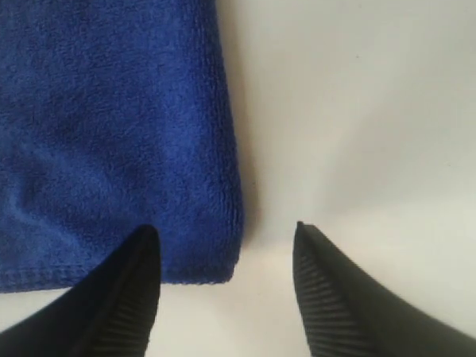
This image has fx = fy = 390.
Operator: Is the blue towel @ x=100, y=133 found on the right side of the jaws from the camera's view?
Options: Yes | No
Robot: No
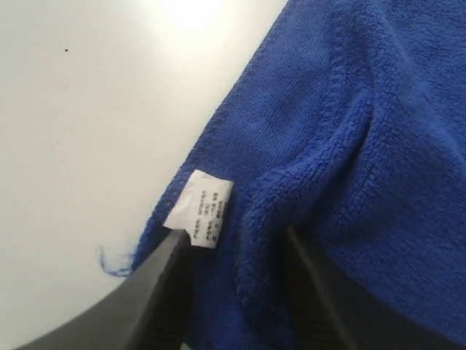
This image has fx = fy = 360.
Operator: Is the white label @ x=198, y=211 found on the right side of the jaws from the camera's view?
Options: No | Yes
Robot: No
